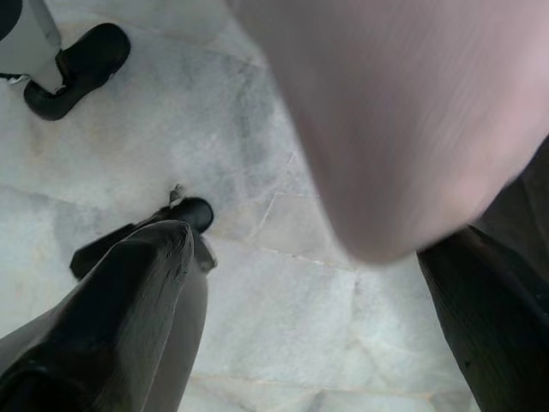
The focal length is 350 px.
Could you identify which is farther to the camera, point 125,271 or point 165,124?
point 165,124

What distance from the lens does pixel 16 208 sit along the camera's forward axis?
575 millimetres

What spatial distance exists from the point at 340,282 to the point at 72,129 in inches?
21.33

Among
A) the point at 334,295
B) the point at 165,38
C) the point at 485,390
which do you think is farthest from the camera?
the point at 334,295

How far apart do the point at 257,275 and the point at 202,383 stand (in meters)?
0.23

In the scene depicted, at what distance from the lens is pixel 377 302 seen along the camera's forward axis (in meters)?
0.68

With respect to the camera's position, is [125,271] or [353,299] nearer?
[125,271]

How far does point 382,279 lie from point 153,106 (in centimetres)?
52.5

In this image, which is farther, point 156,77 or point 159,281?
point 156,77

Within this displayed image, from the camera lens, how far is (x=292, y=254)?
0.64 m

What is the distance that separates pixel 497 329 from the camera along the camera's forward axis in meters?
0.06

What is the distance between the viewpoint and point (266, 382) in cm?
66.1

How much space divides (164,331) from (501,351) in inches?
2.63

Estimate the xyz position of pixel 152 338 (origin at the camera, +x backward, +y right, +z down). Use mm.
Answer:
(-70, -25, 28)

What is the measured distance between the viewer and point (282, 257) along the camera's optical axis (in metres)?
0.64

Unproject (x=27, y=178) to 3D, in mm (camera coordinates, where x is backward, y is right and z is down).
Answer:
(-572, -406, -32)

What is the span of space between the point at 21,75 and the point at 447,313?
17.43 inches

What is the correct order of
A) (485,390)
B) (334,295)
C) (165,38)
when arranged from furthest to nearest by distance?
(334,295) > (165,38) > (485,390)

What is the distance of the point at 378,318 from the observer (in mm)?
682

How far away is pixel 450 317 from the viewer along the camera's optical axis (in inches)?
2.99

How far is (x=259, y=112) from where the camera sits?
600mm

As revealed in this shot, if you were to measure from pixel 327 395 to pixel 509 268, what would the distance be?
0.73m

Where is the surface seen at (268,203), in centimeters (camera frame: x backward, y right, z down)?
(-61.5, -0.8, 0.9)
